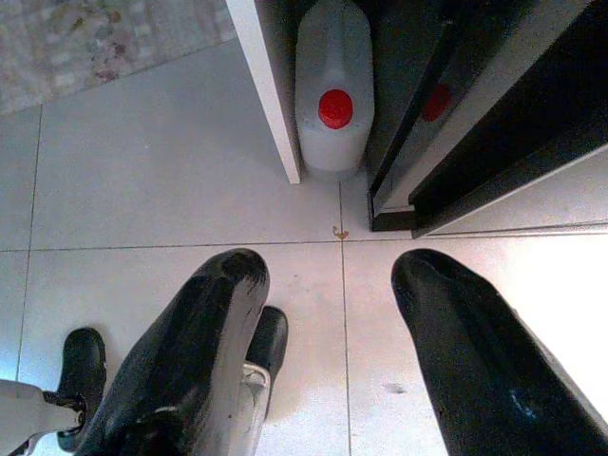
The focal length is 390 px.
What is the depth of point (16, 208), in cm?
73.6
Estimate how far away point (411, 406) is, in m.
0.628
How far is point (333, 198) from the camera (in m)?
0.685
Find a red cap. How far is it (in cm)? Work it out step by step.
Position in the image: (334, 104)
Edges: (335, 89), (335, 128)
Apparent size = 128 − 89 = 39 px
Physical size ≈ 4.7 cm
Depth = focal length × physical size ÷ apparent size = 390 × 4.7 ÷ 39 = 47.0 cm
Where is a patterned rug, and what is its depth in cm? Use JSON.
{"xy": [62, 47], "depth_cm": 77.5}
